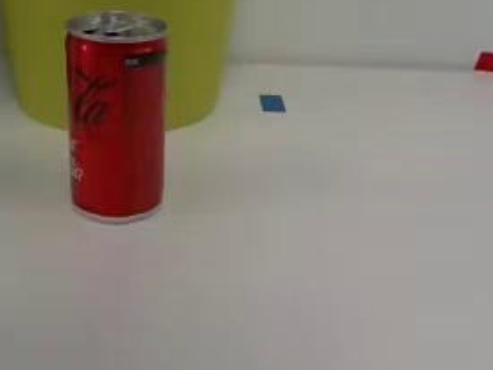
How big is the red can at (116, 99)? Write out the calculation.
Physical size ≈ 11.2 cm
Endpoints: (116, 11), (116, 220)
Size in the image = 220 - 11 = 209 px
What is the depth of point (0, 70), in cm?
60.3
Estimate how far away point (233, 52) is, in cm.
66.4
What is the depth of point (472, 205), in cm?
44.0
